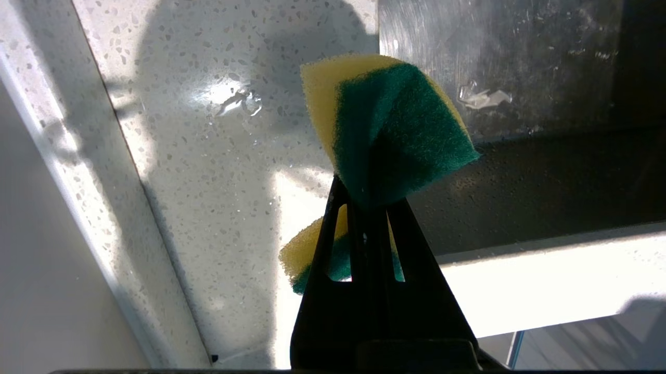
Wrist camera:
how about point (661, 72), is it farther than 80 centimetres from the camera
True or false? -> False
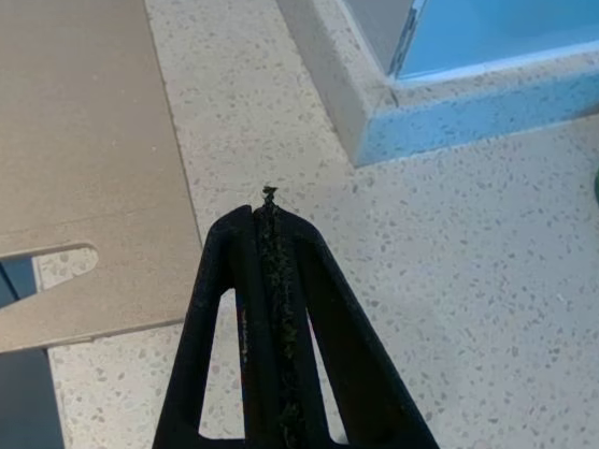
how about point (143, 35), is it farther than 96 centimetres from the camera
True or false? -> False
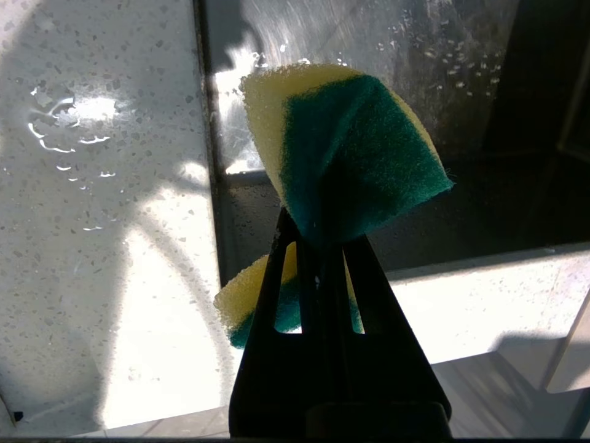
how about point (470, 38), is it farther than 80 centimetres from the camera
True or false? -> False
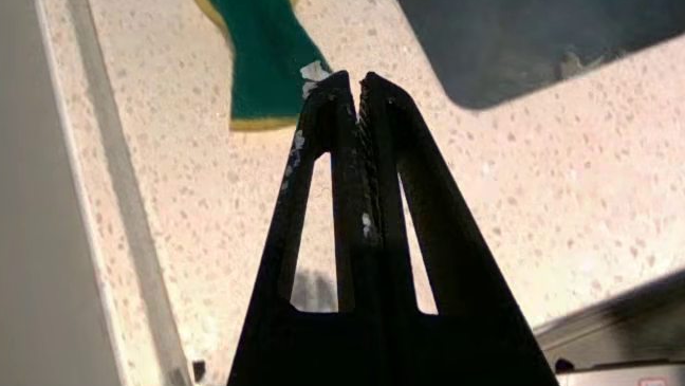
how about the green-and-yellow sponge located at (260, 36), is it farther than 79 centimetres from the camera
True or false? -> False
